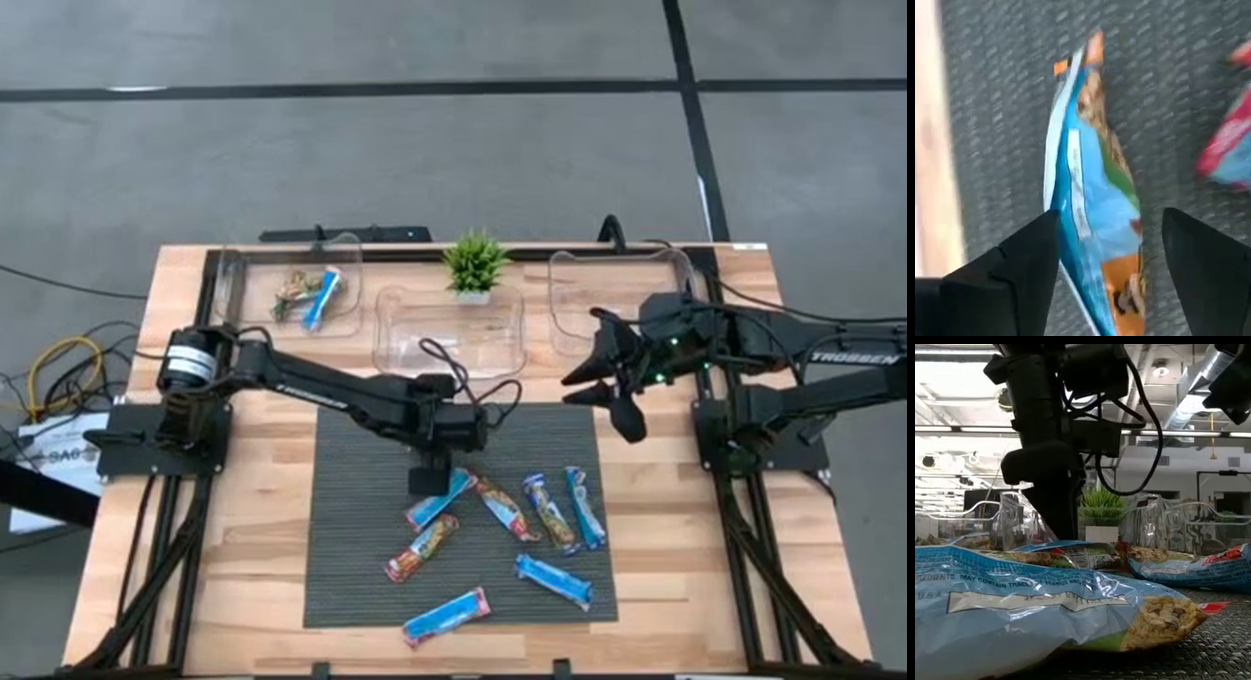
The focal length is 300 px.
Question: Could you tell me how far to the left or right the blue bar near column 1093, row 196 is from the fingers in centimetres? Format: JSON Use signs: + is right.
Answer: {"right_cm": -0.7}

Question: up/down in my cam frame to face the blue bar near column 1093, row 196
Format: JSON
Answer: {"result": "up"}

